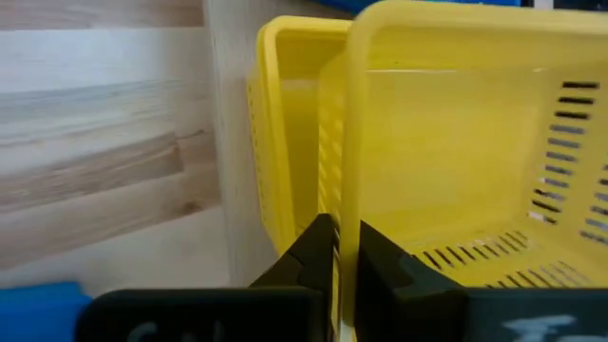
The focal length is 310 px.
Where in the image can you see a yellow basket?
(456, 153)

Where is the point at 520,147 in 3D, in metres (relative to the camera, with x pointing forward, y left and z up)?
(0.183, -0.128, 0.016)

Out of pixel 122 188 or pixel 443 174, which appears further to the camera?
pixel 122 188

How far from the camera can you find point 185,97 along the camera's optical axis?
0.961 feet

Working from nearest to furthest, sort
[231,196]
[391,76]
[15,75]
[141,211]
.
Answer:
[391,76] → [231,196] → [15,75] → [141,211]

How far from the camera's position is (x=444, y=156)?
17.3 centimetres

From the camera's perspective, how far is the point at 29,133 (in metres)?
0.237

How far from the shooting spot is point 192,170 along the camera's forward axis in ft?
0.998

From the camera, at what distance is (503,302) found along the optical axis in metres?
0.035

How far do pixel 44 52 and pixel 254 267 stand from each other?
0.763ft

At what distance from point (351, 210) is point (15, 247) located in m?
0.295

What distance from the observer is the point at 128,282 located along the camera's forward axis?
0.286 m

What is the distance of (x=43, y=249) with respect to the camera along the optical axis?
25.0 cm

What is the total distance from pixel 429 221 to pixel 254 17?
0.158 meters

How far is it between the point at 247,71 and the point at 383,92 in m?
0.078

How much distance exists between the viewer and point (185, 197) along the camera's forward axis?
11.97 inches

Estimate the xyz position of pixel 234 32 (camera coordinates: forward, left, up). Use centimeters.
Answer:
(17.1, 4.0, 7.9)

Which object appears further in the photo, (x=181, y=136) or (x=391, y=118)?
(x=181, y=136)
